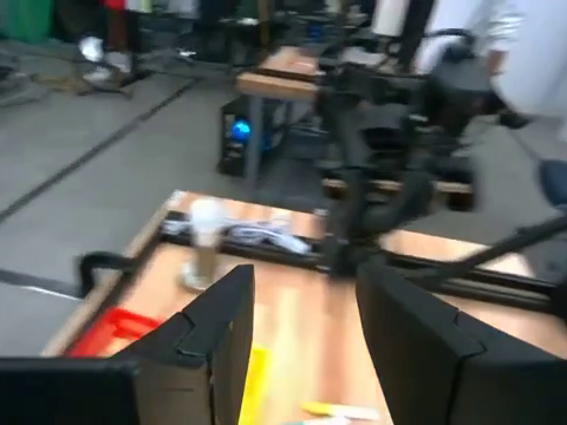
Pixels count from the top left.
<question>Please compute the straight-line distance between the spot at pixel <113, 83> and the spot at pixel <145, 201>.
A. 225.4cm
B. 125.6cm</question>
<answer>A</answer>
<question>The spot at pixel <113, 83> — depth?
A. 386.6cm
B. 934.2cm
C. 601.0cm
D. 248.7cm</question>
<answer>A</answer>
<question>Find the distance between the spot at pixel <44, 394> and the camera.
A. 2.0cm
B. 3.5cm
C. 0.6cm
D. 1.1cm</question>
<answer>B</answer>
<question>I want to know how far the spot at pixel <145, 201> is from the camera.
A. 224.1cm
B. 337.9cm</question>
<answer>A</answer>
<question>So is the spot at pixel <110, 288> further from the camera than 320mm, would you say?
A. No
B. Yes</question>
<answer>B</answer>
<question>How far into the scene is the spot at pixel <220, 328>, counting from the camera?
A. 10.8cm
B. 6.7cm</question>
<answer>B</answer>
